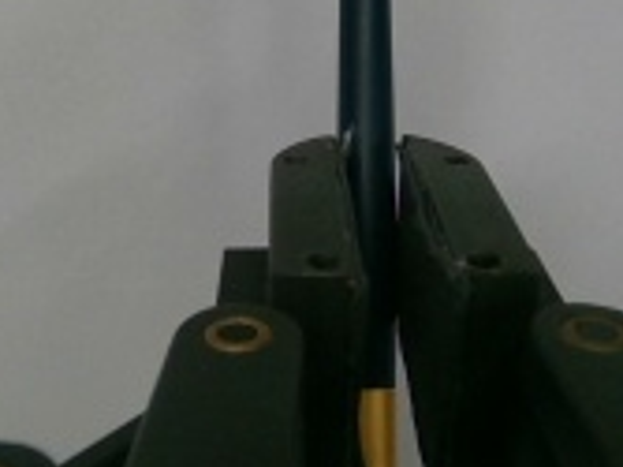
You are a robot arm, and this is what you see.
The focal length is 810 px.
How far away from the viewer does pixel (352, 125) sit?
93 mm
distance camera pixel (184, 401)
65 mm
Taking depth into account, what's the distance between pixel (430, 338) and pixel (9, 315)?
89 mm
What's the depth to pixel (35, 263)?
144 mm
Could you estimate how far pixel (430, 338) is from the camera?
83 mm
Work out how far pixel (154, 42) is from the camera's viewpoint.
152 mm
